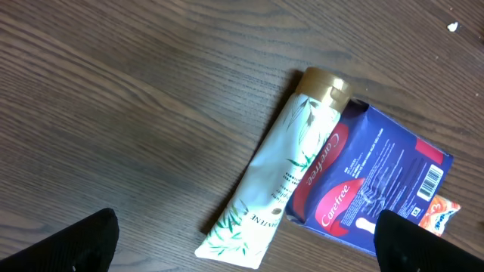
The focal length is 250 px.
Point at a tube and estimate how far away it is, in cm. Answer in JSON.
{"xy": [234, 245], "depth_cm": 23.8}
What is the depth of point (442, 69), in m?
0.274
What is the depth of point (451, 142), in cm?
29.3
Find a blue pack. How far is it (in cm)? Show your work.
Location: (376, 171)
Opposite edges: (336, 239), (405, 128)
Apparent size = √((405 − 336)² + (239 − 128)²) = 131 px
Actual size ≈ 11.8 cm
Depth = focal length × actual size ÷ apparent size = 250 × 11.8 ÷ 131 = 22.5 cm
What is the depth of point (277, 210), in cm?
22.2
